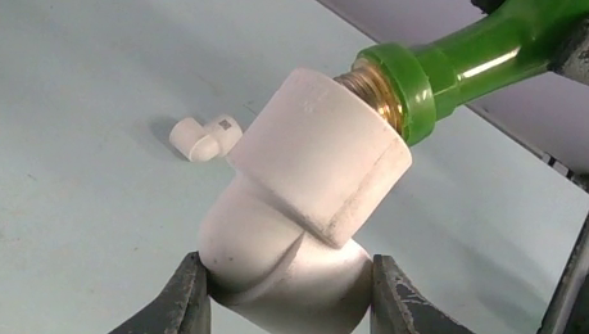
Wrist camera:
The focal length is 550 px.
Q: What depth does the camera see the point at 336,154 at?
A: 12.2 cm
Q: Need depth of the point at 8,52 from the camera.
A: 59.3 cm
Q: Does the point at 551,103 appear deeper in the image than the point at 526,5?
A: yes
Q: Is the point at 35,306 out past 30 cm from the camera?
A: yes
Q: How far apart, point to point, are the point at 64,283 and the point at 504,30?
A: 41.8 cm
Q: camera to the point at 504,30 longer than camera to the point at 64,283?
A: no
